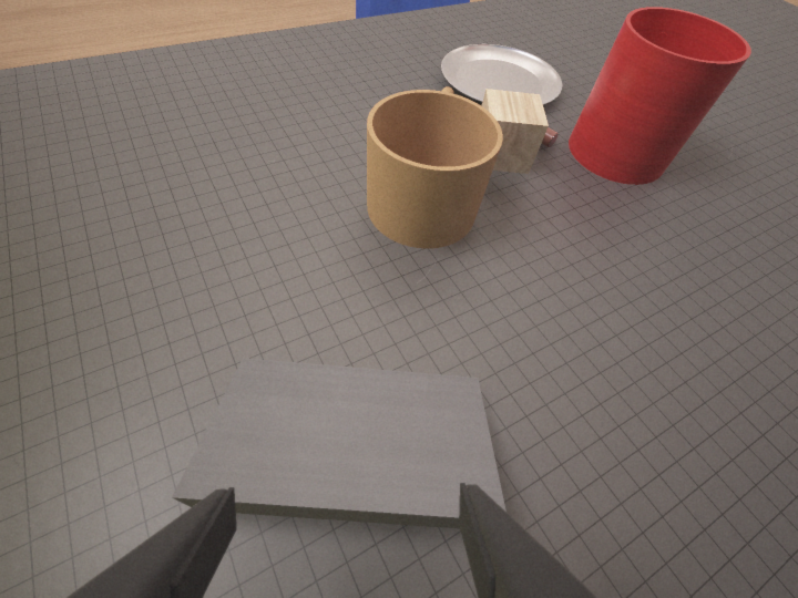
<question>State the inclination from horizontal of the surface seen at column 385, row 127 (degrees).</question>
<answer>89</answer>
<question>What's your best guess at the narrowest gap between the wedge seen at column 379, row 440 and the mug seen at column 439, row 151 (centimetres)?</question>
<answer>10.0</answer>
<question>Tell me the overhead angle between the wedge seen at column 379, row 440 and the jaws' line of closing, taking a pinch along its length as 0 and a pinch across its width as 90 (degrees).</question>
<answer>4</answer>
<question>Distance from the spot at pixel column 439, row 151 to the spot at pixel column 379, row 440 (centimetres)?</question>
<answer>23.1</answer>
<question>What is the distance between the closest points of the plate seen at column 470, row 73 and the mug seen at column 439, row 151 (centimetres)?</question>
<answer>7.9</answer>
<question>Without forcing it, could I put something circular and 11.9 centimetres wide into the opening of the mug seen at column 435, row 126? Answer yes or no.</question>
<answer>No</answer>
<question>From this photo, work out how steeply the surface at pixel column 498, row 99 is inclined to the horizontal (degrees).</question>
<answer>0</answer>
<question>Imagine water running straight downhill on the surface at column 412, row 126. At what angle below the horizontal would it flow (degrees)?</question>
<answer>89</answer>
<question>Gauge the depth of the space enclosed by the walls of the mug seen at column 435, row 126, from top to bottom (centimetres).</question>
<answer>6.7</answer>
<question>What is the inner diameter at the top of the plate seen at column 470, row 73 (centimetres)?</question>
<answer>12.8</answer>
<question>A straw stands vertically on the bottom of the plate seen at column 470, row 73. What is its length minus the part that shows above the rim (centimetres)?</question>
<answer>0.8</answer>
